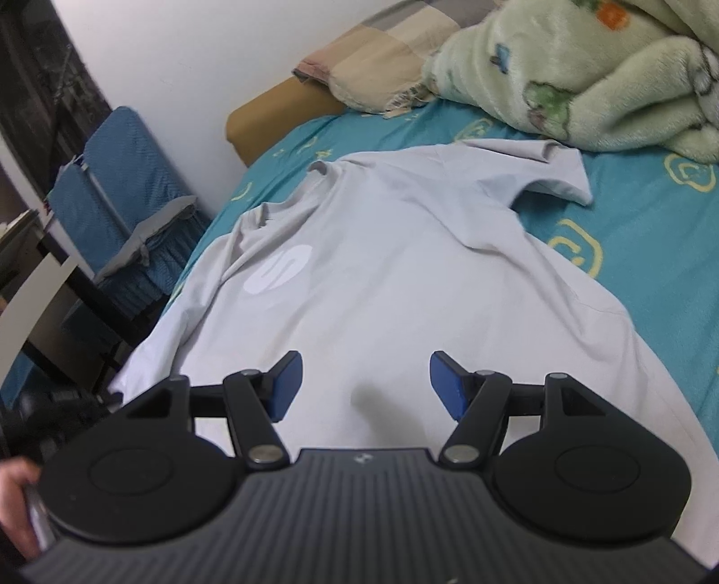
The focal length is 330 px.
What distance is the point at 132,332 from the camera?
788mm

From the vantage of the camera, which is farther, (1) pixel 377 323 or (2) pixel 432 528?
(1) pixel 377 323

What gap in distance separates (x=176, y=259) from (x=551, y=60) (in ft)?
3.76

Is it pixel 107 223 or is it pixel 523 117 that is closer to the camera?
pixel 523 117

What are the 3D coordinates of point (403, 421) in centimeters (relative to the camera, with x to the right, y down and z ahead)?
(2.3, 8.9, 19.1)

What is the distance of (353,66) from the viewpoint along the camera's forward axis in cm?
74.0

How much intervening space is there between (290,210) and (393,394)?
1.111 ft

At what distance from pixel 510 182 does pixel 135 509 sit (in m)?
0.33

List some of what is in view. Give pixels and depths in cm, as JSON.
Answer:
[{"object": "white oval logo", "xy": [279, 270], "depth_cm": 38.6}, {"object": "pale grey short-sleeved T-shirt", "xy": [396, 270], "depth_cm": 30.1}, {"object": "white wall", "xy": [189, 59], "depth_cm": 90.1}, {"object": "mustard-yellow bolster", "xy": [279, 112], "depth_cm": 94.3}, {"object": "checked beige pillow", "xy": [373, 59], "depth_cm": 72.7}]

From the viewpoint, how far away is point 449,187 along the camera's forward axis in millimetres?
347

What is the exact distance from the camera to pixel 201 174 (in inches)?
47.29

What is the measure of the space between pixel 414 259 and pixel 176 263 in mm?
988

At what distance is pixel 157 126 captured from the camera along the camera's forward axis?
1054 millimetres

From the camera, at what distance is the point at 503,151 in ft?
1.22

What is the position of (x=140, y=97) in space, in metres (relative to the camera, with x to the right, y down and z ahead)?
(-0.896, -0.713, 0.960)

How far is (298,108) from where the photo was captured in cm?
93.3

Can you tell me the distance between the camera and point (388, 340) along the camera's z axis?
0.24 meters

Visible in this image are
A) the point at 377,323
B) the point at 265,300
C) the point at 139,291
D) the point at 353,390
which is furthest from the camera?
the point at 139,291
